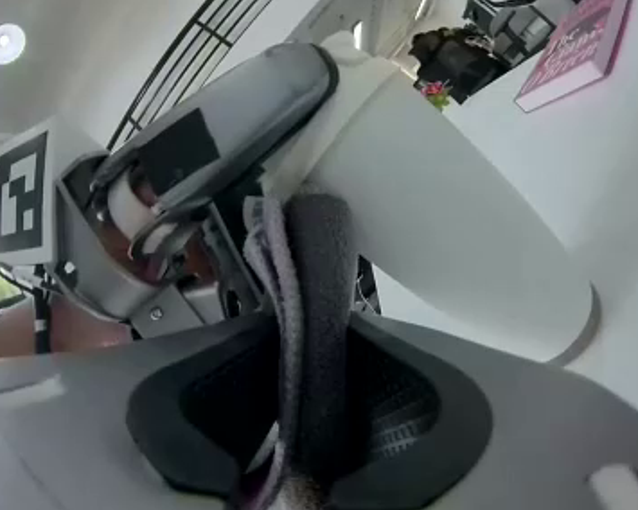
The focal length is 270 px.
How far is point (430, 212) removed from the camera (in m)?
0.103

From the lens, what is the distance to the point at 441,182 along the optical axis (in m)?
0.098

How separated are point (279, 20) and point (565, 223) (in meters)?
3.253

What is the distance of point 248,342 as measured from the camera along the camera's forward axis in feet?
0.287

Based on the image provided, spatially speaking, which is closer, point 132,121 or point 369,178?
point 369,178

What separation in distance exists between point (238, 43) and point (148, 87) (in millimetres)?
1426

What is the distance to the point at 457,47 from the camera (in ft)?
4.857

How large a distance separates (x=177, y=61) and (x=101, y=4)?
85.15 inches

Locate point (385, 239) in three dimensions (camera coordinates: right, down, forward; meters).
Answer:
(0.027, -0.006, 0.110)

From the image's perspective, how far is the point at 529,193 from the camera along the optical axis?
0.238m

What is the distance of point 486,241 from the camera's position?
0.105 metres

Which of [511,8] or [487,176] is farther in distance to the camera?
[511,8]

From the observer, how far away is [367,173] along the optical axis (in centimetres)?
9.9

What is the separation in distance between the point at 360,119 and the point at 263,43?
10.363 ft

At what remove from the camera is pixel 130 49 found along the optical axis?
8.556ft

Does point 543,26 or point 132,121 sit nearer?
point 543,26

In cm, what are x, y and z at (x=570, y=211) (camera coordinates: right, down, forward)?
(20.1, -2.3, 17.1)
